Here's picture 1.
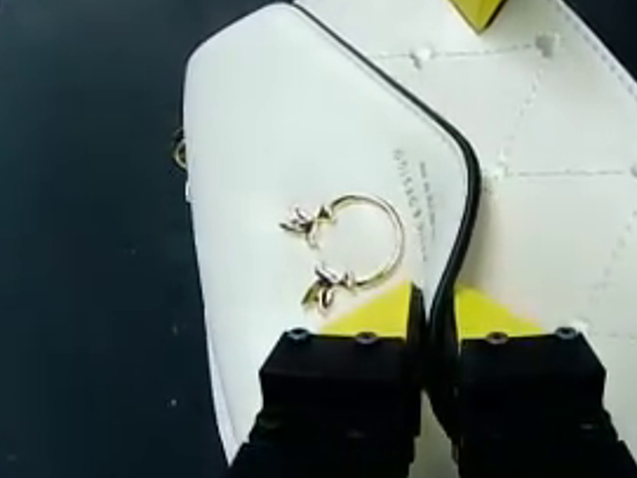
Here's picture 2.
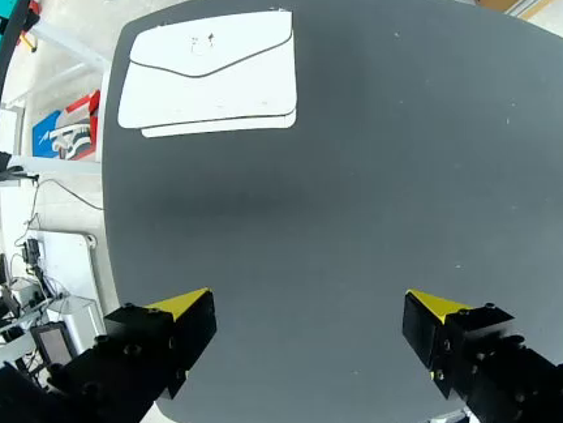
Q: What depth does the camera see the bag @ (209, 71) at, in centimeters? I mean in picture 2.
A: ~24.8 cm.
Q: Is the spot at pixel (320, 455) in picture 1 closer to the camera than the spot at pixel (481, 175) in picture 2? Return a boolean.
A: True
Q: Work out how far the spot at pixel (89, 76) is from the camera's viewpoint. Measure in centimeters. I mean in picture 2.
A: ~119.5 cm.
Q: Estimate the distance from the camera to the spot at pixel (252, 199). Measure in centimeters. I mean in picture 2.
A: ~32.4 cm.
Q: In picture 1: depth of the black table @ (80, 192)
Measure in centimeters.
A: ~26.5 cm.
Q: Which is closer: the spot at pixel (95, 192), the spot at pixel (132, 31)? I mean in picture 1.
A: The spot at pixel (95, 192).
